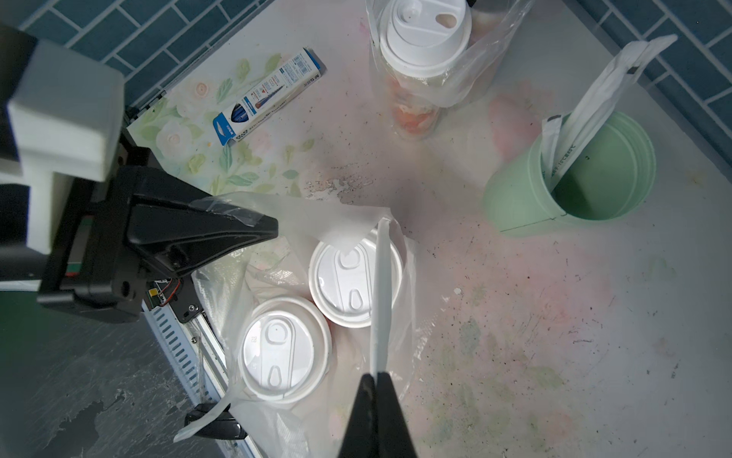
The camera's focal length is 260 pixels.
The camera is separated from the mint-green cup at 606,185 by 29.9 cm.
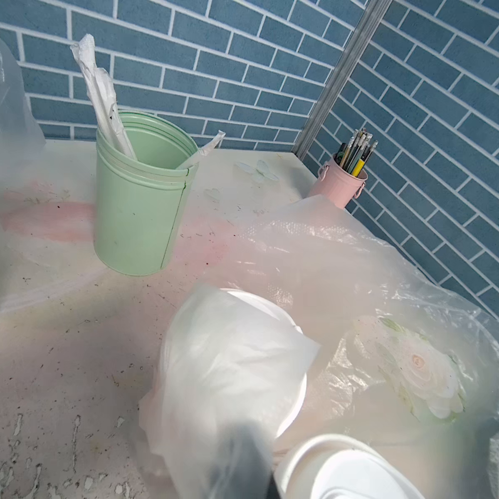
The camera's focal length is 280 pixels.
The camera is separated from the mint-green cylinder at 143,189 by 29.5 cm.
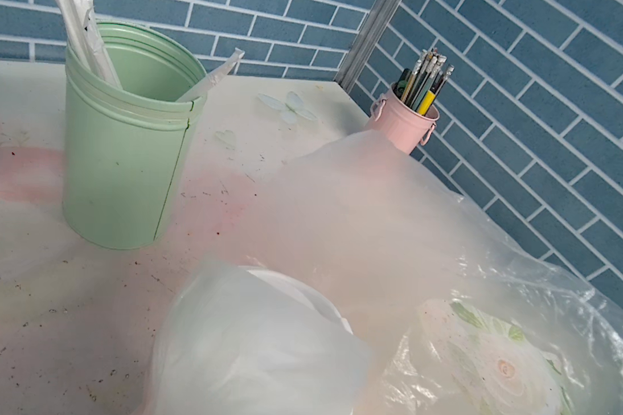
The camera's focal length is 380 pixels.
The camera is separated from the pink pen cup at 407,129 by 61.6 cm.
